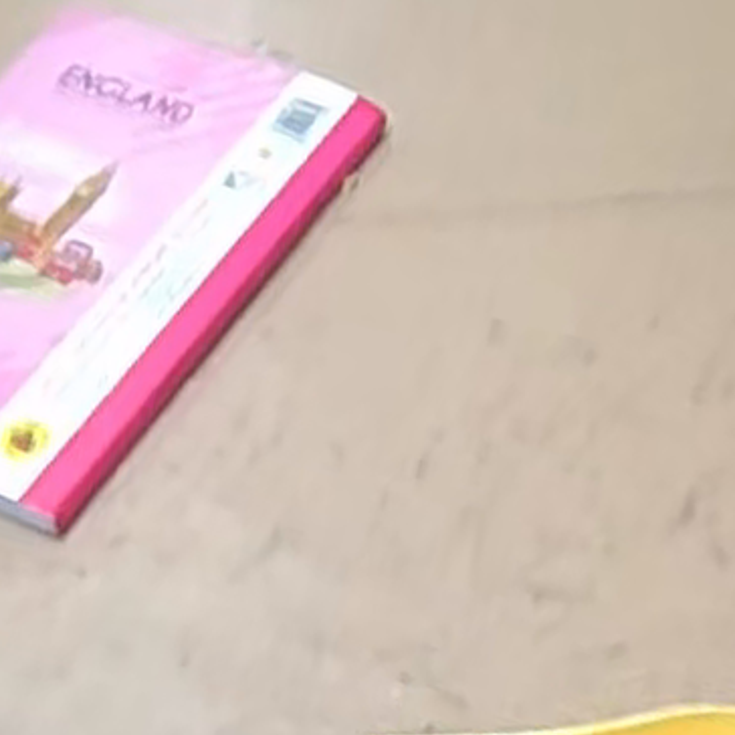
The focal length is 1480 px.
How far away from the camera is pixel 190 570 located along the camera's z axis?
0.542m

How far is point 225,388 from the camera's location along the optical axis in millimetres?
596

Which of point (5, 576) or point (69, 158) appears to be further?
point (69, 158)

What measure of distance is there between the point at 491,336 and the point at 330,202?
0.319 ft

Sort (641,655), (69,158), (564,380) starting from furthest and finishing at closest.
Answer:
(69,158) > (564,380) > (641,655)

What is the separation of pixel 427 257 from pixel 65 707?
24.7cm

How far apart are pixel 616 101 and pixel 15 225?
27.5cm

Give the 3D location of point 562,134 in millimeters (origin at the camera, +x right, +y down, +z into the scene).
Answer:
(89, -105, 686)

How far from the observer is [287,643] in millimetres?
521

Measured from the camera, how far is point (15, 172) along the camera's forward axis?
66.6 centimetres

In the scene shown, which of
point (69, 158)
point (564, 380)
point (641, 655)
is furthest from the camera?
point (69, 158)

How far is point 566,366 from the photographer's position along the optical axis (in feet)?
1.999

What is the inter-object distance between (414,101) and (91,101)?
14.4cm

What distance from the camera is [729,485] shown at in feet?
1.842

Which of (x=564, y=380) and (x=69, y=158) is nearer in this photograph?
(x=564, y=380)

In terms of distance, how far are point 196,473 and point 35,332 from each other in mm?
90

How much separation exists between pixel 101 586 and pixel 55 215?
180 mm

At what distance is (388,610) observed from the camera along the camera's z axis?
534 millimetres

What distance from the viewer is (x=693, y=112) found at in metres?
0.687

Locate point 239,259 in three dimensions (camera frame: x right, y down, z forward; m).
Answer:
(-0.052, -0.044, 0.629)

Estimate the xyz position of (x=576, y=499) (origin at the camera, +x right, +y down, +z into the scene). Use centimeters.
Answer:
(8.0, 5.0, 56.2)

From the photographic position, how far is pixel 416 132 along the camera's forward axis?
690 mm

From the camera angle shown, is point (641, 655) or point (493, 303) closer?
point (641, 655)
